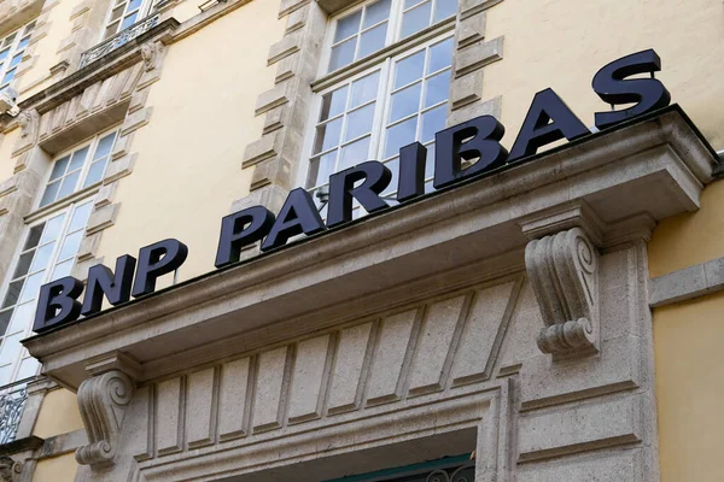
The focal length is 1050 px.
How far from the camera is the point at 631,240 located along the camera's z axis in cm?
603

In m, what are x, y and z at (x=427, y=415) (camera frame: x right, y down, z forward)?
(0.40, 1.05, 6.32)

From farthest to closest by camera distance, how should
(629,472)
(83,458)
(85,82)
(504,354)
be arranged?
(85,82) → (83,458) → (504,354) → (629,472)

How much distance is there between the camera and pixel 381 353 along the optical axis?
6.83m

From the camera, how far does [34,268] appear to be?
37.5 feet

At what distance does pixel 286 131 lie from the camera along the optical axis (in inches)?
365

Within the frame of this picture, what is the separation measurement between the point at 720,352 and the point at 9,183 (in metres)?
9.46

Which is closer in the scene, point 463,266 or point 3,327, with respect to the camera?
point 463,266

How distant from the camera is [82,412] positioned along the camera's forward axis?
8.12 m

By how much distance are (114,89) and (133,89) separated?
415 millimetres

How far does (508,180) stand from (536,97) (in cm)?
72

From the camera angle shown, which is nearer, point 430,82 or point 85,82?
point 430,82

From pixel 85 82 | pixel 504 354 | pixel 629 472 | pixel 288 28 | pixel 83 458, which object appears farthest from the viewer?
pixel 85 82

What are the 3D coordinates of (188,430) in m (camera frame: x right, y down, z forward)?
(-1.28, 1.40, 7.73)

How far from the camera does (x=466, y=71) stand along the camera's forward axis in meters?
8.01

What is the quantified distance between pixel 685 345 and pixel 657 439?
557 mm

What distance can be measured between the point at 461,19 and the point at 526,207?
3.02m

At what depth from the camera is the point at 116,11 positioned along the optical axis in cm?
1453

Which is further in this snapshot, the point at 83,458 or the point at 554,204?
the point at 83,458

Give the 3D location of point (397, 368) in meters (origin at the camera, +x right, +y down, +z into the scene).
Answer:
(0.23, 0.81, 6.65)

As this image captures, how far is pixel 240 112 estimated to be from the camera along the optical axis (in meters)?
9.92

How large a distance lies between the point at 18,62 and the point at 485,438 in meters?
12.0

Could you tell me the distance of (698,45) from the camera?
666 cm
